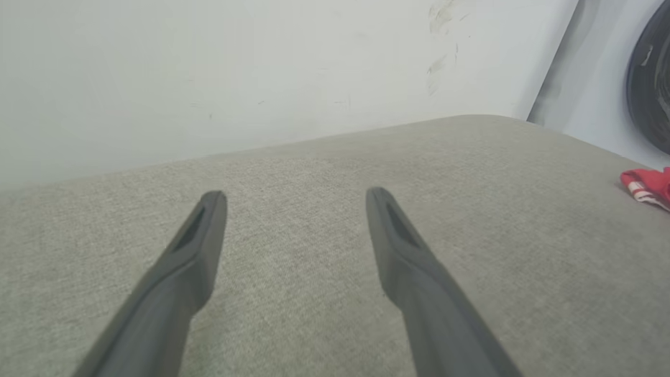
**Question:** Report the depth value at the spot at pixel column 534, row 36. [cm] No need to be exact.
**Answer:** roughly 80 centimetres

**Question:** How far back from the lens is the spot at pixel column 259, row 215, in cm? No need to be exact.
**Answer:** roughly 21 centimetres

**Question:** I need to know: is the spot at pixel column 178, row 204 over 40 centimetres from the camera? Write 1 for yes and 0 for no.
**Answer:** 0

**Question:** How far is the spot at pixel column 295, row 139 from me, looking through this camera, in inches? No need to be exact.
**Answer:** roughly 21 inches

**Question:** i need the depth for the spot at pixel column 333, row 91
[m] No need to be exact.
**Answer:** roughly 0.54 metres

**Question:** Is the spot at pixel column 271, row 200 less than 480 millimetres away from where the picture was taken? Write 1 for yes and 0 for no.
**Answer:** 1

